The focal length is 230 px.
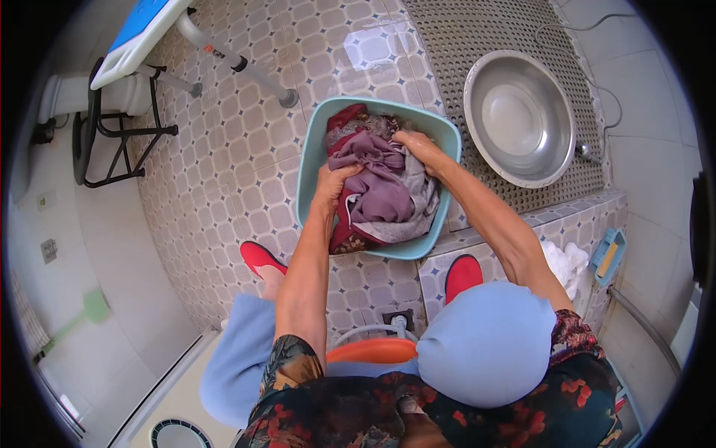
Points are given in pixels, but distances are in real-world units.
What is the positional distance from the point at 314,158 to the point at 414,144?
216mm

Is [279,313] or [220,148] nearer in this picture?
[279,313]

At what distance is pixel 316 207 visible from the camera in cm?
43.6

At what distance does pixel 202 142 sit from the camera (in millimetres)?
586

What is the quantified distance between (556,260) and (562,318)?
13.49 inches

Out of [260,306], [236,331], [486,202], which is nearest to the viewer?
[486,202]

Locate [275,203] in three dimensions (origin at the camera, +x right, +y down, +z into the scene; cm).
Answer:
(-23.3, -7.3, 62.2)

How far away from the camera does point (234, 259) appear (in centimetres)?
69.7

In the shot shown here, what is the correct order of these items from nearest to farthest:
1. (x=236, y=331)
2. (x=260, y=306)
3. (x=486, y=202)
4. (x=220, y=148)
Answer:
(x=486, y=202)
(x=236, y=331)
(x=260, y=306)
(x=220, y=148)

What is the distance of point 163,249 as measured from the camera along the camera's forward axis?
0.762 meters

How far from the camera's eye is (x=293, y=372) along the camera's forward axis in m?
0.223

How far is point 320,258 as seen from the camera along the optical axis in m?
0.391

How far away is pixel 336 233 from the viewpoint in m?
0.465

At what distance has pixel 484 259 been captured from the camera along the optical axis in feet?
1.558

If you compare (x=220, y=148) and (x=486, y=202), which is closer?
(x=486, y=202)

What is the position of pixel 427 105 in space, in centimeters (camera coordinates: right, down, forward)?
(17.1, -30.3, 48.4)

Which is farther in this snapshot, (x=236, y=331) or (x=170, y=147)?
(x=170, y=147)

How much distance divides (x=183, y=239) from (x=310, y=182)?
0.642 meters

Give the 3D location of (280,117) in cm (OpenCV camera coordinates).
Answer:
(-21.0, -30.3, 54.4)

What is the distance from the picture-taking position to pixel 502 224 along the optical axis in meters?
0.296

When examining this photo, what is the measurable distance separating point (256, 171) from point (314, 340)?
1.637 feet

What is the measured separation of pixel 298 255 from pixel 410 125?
34.9cm

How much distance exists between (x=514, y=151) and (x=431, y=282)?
0.383 m
